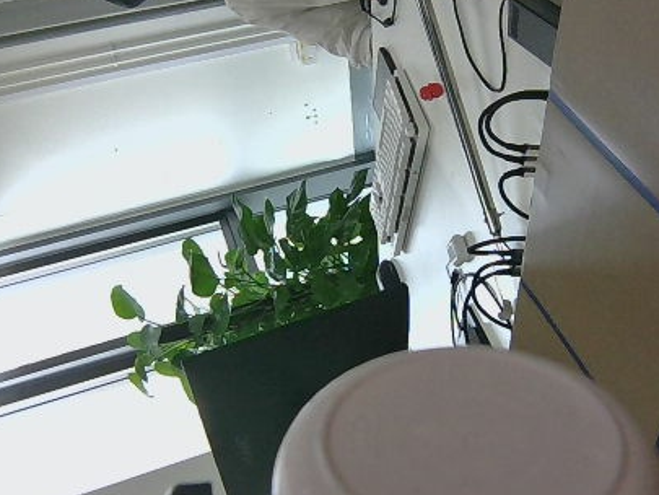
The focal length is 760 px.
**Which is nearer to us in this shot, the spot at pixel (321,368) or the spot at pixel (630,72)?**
The spot at pixel (630,72).

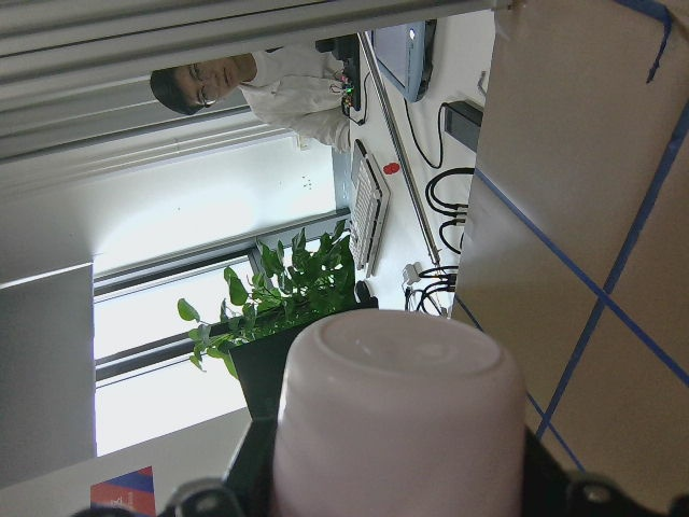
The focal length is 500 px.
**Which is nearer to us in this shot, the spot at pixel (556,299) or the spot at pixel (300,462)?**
The spot at pixel (300,462).

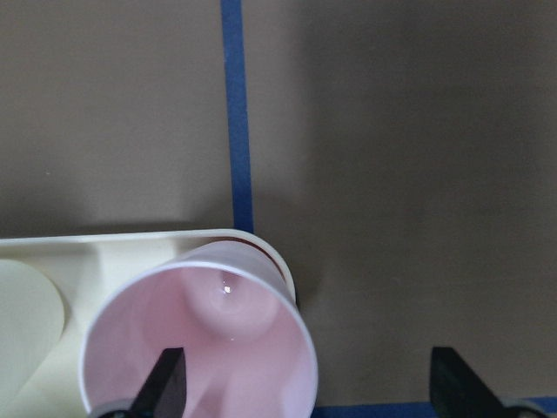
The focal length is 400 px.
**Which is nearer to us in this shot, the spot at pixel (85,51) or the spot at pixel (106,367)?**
The spot at pixel (106,367).

